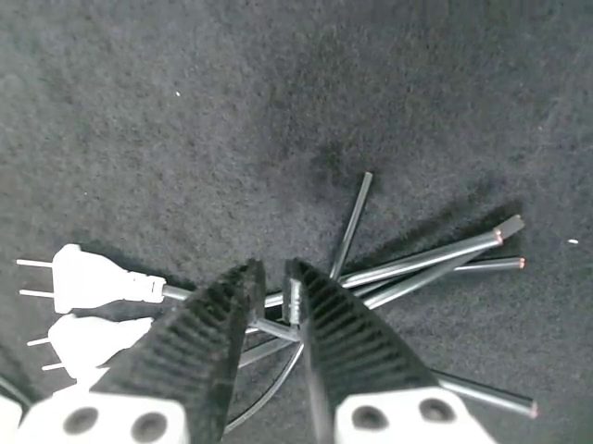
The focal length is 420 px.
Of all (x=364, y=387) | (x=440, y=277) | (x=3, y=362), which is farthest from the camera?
(x=3, y=362)

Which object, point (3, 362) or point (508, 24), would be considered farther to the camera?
point (3, 362)

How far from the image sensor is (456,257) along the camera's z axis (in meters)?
0.132

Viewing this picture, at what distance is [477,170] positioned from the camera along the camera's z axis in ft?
0.413

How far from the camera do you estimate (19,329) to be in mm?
173

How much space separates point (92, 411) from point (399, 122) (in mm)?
103

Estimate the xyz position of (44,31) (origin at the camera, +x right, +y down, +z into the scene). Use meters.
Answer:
(-0.079, -0.058, 0.126)

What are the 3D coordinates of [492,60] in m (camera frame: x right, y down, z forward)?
(0.051, -0.044, 0.115)

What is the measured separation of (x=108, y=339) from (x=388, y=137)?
126 mm

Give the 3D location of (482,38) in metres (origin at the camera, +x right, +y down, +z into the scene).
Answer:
(0.047, -0.050, 0.113)

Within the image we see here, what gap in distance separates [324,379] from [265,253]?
0.065 metres

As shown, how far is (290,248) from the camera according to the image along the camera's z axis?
0.469 ft

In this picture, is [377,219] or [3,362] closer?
[377,219]

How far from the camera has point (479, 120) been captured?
0.396 feet

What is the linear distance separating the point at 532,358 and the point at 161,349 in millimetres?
127

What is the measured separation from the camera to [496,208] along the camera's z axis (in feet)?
0.425

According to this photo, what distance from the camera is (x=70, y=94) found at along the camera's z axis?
0.132m

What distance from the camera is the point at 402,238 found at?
0.137m

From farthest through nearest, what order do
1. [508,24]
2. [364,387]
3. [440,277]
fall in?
1. [440,277]
2. [508,24]
3. [364,387]

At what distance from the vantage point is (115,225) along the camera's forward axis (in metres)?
0.148

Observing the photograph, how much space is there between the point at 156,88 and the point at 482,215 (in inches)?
4.26

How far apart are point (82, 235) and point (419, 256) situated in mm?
118

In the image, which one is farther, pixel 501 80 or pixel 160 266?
pixel 160 266
